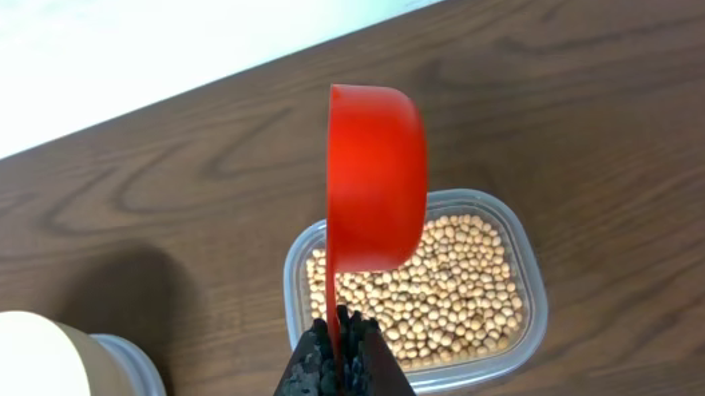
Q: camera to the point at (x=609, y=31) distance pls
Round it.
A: Around 39 centimetres.
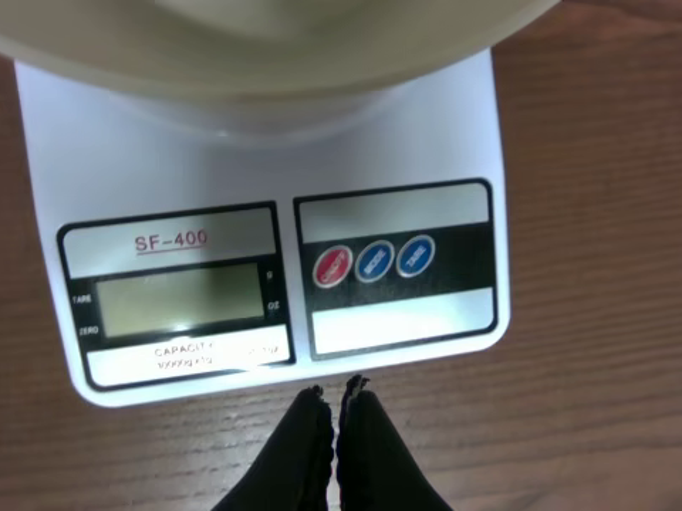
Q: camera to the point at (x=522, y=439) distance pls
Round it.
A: Around 18 centimetres.
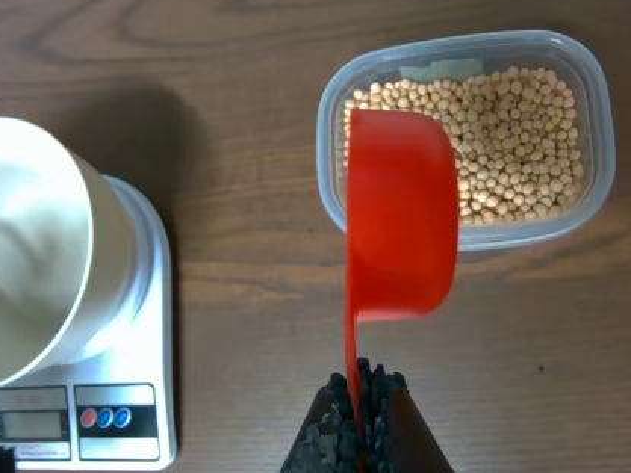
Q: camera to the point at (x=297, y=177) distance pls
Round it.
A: Around 37 centimetres.
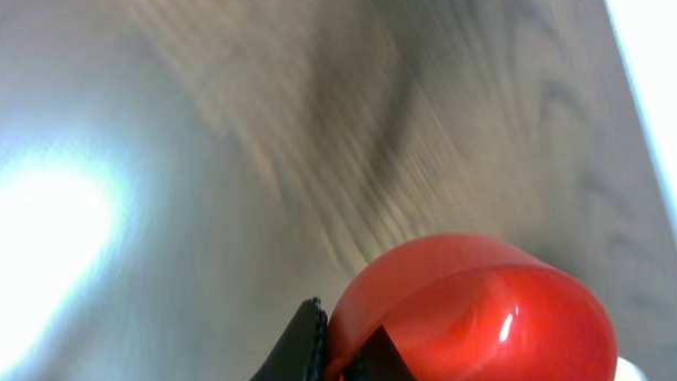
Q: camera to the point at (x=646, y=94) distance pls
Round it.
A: Around 37 centimetres.
